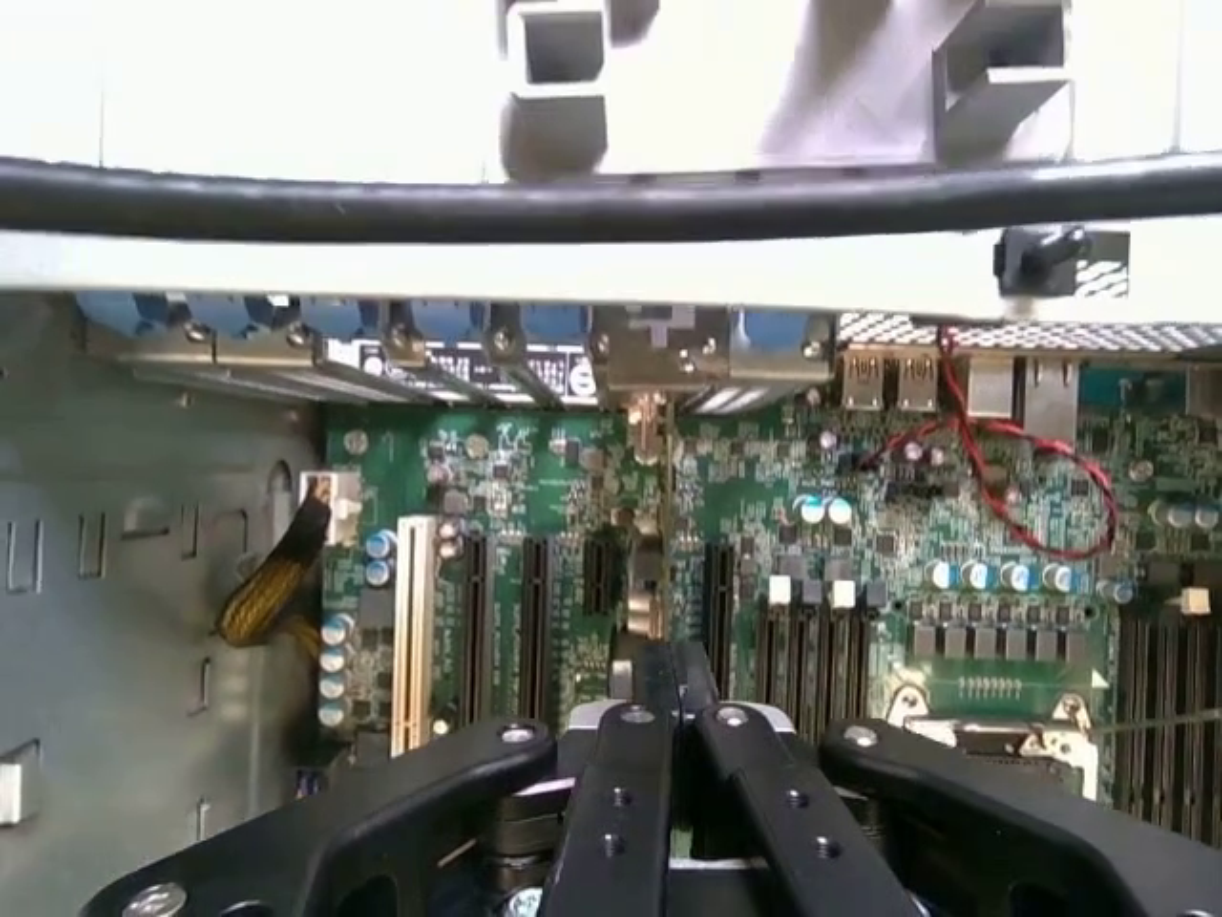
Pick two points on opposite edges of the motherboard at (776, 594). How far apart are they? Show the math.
Real size ≈ 29.1 cm
Edges: (326, 581), (1209, 607)
Size in the image = √((1209 − 326)² + (607 − 581)²) = 883 px
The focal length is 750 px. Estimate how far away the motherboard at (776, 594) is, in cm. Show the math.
Distance from the camera = focal length × real size ÷ size in the image = 750 × 29.1 ÷ 883 = 24.7 cm
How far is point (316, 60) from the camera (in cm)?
27.5
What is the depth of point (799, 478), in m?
0.258
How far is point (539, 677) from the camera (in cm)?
25.6
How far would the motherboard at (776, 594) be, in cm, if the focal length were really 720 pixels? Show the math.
Distance from the camera = focal length × real size ÷ size in the image = 720 × 29.1 ÷ 883 = 23.7 cm
